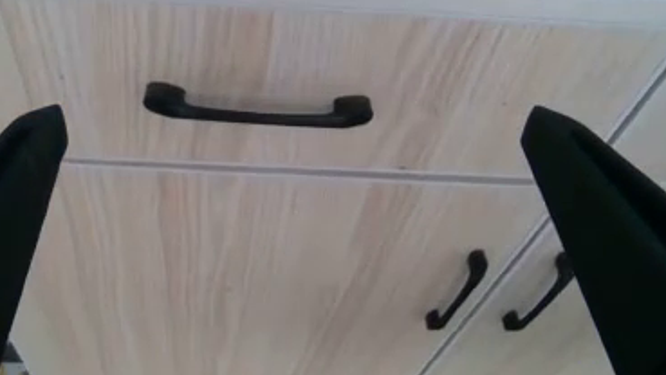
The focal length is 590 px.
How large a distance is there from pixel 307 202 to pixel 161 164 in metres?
0.10

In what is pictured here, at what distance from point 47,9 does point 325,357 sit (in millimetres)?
469

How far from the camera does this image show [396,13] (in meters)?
0.27

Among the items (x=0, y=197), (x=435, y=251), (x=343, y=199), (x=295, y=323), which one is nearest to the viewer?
(x=0, y=197)

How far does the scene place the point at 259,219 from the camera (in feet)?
1.34

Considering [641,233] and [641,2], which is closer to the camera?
[641,233]

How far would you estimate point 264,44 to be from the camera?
282 mm

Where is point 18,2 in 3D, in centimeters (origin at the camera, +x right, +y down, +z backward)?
(-14.1, -8.3, -24.9)

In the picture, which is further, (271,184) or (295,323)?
(295,323)

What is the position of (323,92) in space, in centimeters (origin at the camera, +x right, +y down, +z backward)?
(-0.5, -5.0, -31.2)

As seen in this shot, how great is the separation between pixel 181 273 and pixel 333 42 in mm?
261

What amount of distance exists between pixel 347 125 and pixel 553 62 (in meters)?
0.10

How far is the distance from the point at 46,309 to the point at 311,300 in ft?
0.78

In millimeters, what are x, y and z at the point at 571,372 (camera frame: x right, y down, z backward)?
(251, 195, -685)

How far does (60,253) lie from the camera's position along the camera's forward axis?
17.17 inches

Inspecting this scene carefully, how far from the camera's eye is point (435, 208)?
0.41 meters

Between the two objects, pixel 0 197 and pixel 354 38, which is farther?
pixel 354 38

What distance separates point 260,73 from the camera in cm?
29.8

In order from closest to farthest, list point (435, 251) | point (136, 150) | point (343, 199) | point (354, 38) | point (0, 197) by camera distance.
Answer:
point (0, 197) → point (354, 38) → point (136, 150) → point (343, 199) → point (435, 251)

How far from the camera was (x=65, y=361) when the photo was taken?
0.62 meters

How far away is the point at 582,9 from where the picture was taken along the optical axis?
28.2cm

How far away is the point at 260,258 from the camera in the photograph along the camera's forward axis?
455 millimetres

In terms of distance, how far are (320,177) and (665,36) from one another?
0.19m
